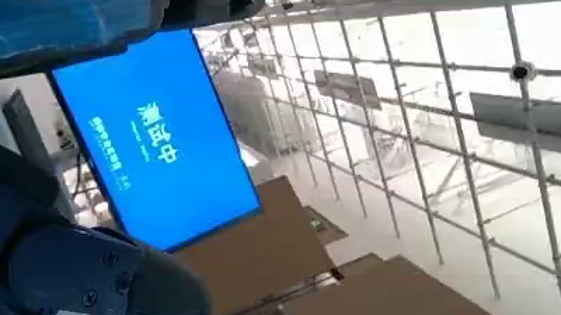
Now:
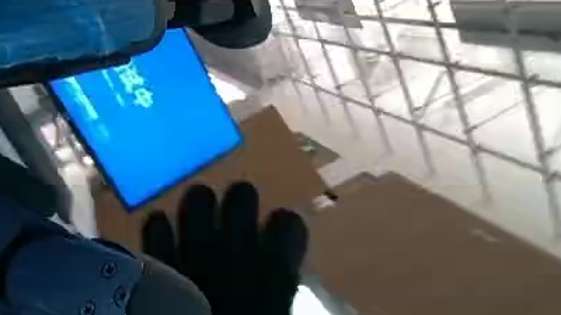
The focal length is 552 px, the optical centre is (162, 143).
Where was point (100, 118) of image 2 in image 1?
[123, 168]
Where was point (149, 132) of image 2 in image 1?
[169, 187]
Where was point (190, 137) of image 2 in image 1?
[209, 197]
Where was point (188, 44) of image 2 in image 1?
[218, 105]
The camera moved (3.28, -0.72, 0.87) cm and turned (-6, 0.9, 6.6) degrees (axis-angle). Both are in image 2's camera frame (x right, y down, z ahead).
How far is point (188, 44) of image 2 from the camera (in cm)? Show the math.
Match in image 1: (218, 105)
Lens distortion: small
Without the rotation = (218, 105) rotated by (6, -0.9, -6.6) degrees = (202, 41)
Disparity in x = 202 - 188 = 14 px
Pixels from centre = 202 - 162 = 40 px
Depth = (focal length * move right - pixels from centre * move ahead) / disparity = (552 * 3.28 - 40 * 0.87) / 14 = (1810.56 - 34.8) / 14 = 1775.76 / 14 = 126.8 cm
